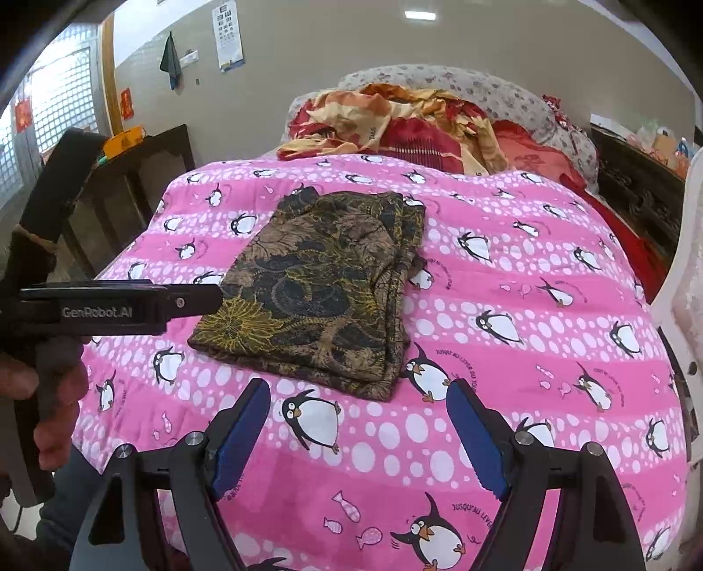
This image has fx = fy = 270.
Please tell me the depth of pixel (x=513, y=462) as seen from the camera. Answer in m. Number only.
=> 0.061
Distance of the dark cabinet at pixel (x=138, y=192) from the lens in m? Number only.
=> 1.320
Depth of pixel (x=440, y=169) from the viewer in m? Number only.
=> 0.729
